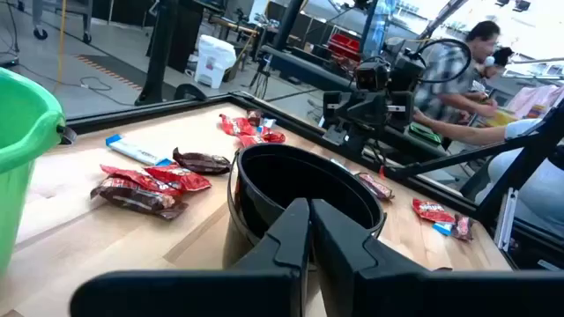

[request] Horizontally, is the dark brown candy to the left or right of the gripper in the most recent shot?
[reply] left
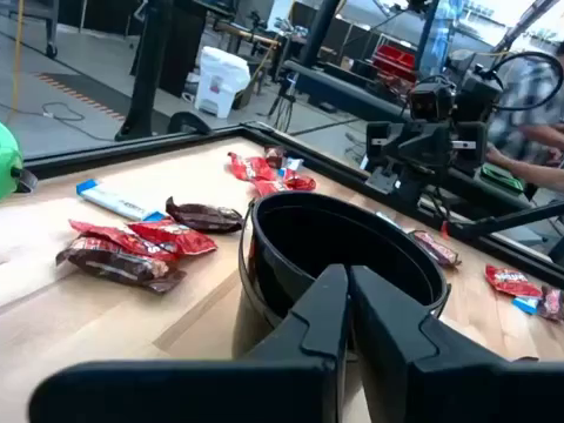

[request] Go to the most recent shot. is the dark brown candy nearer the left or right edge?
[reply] left
